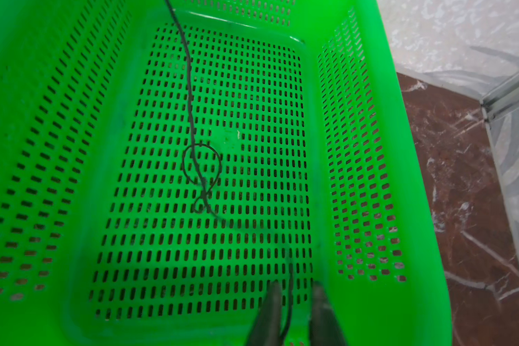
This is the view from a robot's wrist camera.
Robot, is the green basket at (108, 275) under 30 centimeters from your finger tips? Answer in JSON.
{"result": true}
